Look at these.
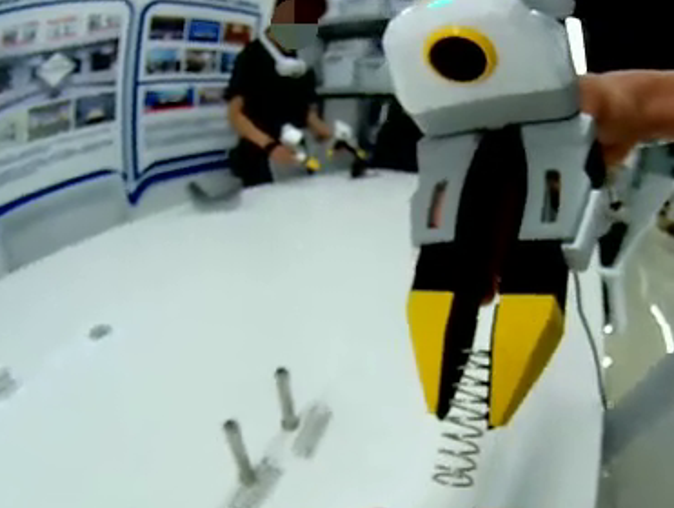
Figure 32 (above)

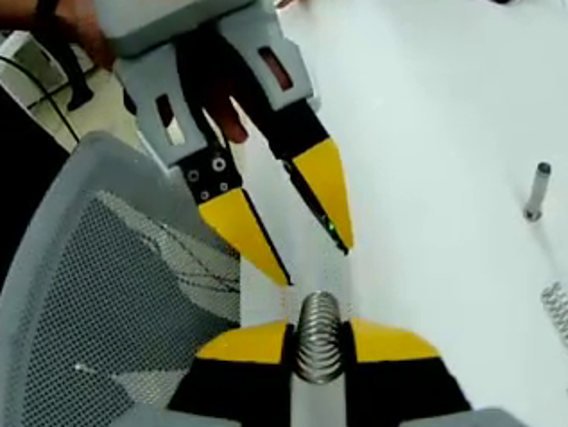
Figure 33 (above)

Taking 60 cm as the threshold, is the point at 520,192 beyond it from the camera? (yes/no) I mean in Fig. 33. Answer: No.
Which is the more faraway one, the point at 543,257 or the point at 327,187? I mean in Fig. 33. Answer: point at 543,257
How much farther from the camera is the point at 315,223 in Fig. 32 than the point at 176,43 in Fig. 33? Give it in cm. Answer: 76.9
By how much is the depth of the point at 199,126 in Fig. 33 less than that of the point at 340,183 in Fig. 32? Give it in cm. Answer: 135.2
